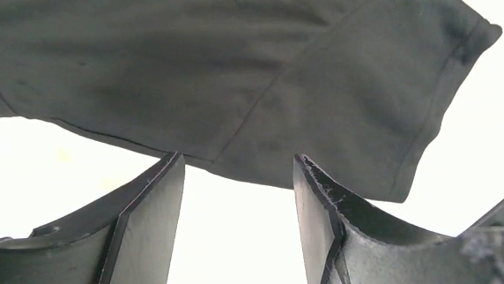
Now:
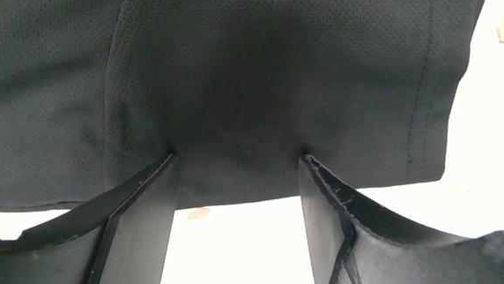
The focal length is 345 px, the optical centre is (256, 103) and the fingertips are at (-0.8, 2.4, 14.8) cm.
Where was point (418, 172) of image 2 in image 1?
[395, 193]
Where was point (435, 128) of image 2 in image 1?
[411, 167]
